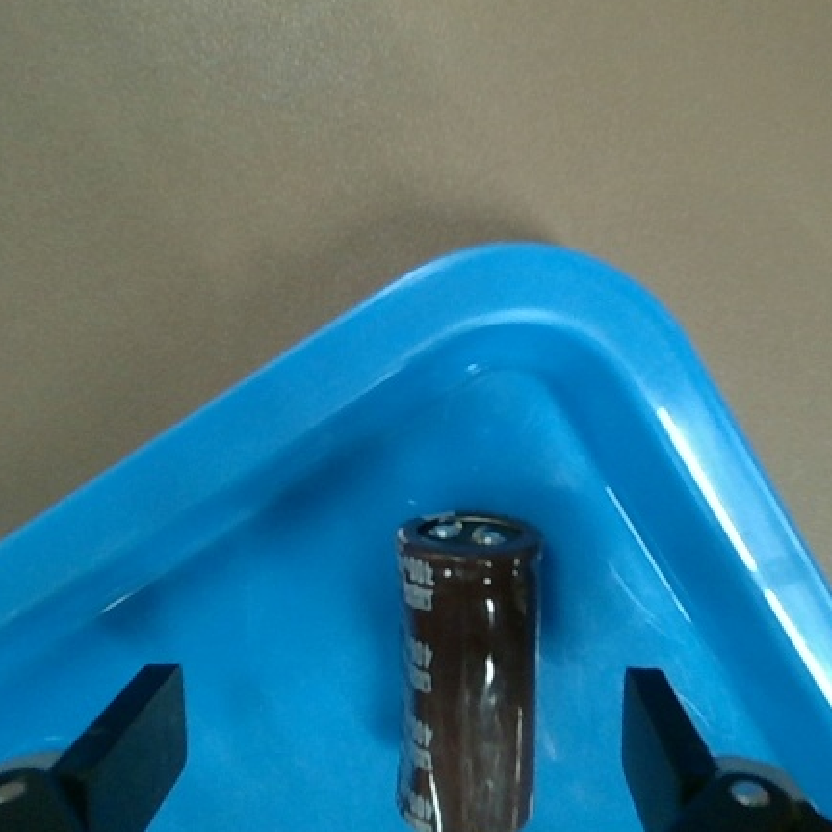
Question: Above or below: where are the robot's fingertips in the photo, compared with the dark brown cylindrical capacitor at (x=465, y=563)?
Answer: below

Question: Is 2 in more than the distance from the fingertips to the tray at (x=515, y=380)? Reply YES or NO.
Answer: NO

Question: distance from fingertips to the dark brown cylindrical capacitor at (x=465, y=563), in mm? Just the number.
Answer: 51

